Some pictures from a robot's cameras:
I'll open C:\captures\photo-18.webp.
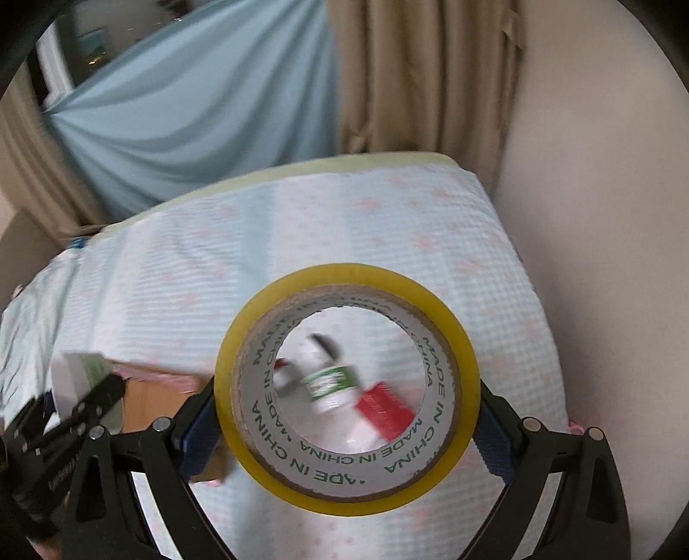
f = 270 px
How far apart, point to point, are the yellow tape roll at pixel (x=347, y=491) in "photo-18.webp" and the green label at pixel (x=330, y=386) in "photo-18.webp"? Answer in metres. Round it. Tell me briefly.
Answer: ~0.31 m
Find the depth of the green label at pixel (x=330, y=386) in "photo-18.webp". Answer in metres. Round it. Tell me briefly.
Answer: About 0.38 m.
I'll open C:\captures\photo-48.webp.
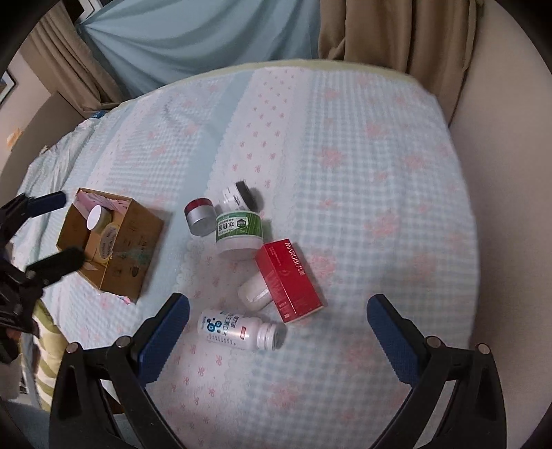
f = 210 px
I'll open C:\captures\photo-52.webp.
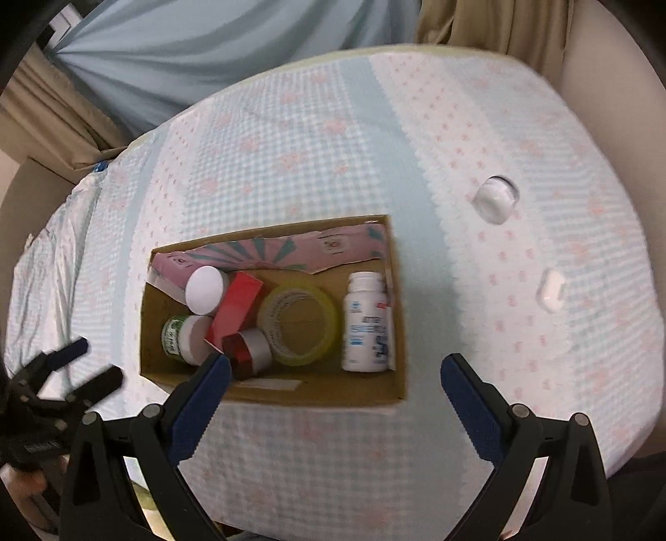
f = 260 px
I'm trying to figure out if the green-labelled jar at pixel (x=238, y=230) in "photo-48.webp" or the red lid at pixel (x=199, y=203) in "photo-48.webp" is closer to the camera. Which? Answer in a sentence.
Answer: That's the green-labelled jar.
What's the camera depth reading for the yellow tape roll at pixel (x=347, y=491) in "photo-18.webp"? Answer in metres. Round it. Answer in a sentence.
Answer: The depth is 0.08 m.
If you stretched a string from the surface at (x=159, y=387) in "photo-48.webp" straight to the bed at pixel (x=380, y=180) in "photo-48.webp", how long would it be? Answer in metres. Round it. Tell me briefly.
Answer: roughly 0.57 m
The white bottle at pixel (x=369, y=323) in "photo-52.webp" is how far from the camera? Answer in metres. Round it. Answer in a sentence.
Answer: The white bottle at pixel (x=369, y=323) in "photo-52.webp" sits about 0.26 m away.
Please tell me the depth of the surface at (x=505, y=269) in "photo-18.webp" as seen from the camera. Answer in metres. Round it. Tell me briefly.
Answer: 0.48 m, roughly.
